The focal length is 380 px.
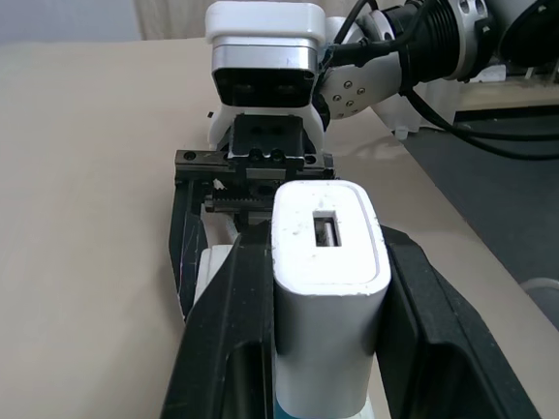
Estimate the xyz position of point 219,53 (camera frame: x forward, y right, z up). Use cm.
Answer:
(15.0, -2.4, 6.2)

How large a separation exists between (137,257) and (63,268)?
41 mm

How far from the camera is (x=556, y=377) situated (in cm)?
16.0

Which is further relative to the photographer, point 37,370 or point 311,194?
point 37,370

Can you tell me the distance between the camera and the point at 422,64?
0.833 feet

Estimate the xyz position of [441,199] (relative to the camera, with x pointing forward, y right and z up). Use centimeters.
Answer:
(26.5, 11.3, 0.7)

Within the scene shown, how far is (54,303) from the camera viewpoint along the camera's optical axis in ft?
0.63

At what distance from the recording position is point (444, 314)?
0.211 ft

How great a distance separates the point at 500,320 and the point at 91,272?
21.3cm

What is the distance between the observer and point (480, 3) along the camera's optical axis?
23.5cm

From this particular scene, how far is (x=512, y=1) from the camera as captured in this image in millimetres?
225

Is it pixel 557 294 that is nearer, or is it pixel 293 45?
pixel 293 45

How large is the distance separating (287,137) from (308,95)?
0.078 feet

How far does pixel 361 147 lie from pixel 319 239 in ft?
0.83

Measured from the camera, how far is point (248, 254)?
7.7cm

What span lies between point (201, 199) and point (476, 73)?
211 millimetres

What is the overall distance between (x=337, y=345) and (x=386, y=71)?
0.724 ft

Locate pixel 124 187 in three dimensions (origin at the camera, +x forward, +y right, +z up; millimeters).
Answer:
(276, -112, 16)

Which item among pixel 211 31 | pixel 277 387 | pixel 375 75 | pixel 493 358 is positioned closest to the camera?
pixel 493 358

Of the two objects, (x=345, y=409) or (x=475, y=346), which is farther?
(x=345, y=409)

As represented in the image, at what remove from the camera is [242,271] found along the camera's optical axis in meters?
0.07

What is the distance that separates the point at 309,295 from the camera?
0.07 m

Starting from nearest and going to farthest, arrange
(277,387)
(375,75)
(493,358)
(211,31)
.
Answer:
(493,358) < (277,387) < (211,31) < (375,75)
